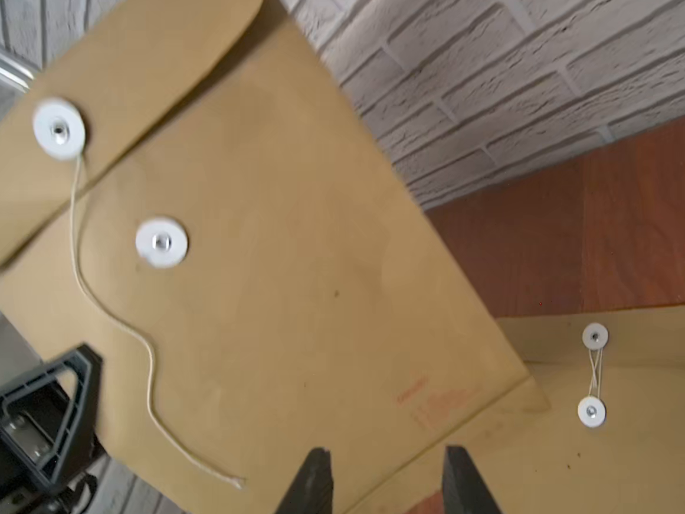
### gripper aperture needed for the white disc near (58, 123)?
24 mm

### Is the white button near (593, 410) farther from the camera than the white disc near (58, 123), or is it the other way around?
the white button

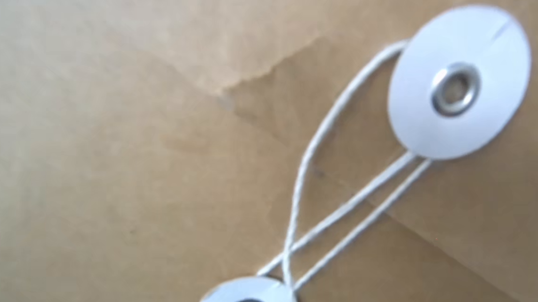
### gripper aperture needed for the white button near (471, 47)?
25 mm

